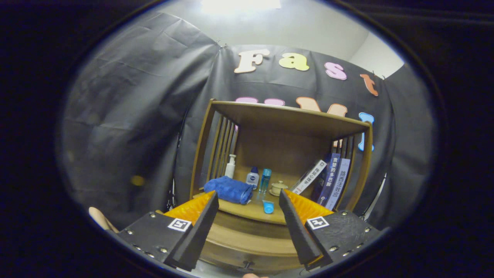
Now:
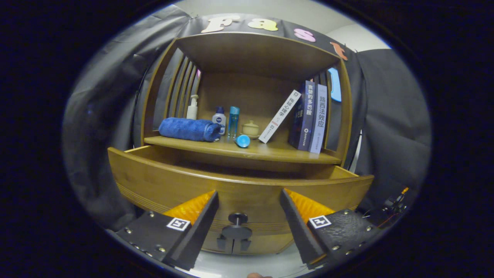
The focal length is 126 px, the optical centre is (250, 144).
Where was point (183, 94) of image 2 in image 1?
[223, 152]
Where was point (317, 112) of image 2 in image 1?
[335, 184]
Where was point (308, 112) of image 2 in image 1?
[328, 184]
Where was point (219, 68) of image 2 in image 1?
[255, 126]
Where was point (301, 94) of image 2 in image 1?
[327, 164]
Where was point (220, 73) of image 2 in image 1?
[257, 129]
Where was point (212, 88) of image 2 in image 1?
[249, 144]
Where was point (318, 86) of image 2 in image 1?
[342, 160]
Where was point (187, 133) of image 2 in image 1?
[227, 197]
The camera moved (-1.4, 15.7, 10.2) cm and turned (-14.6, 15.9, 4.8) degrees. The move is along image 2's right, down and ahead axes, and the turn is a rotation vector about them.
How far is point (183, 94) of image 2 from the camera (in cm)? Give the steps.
Match in image 1: (223, 152)
Lens distortion: too large to triangulate
Depth by eye ≈ 41.8 cm
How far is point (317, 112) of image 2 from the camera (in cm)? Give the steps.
Match in image 1: (335, 184)
Lens distortion: too large to triangulate
Depth by eye ≈ 34.2 cm
